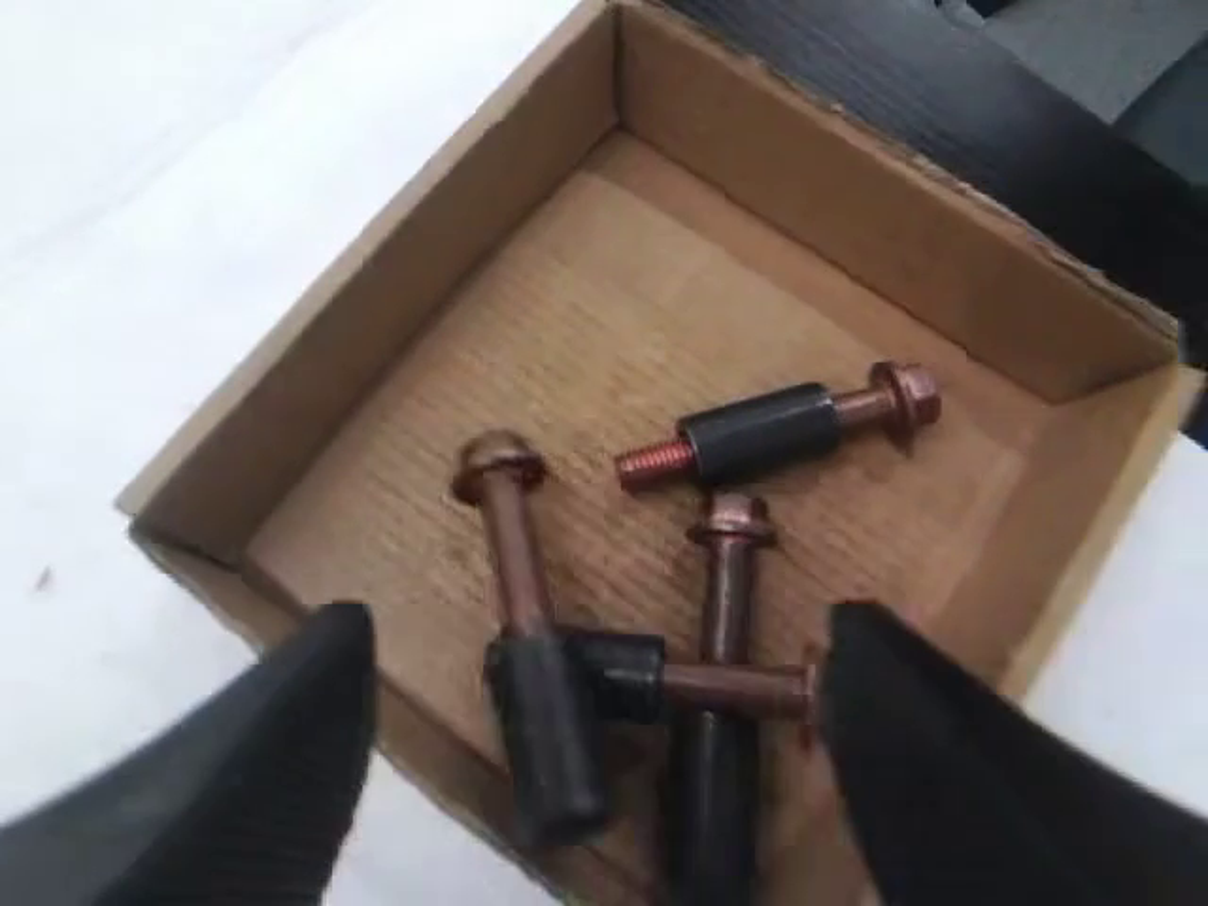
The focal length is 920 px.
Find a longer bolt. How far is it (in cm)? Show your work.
Position in the image: (737, 442)
Edges: (616, 463), (939, 393)
Apparent size = √((939 − 616)² + (463 − 393)²) = 330 px
Real size ≈ 7.4 cm
Distance from the camera = focal length × real size ÷ apparent size = 920 × 7.4 ÷ 330 = 20.6 cm
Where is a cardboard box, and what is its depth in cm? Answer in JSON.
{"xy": [652, 236], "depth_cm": 23.6}
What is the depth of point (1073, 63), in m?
1.184
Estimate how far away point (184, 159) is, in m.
0.241
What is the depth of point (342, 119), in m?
0.247
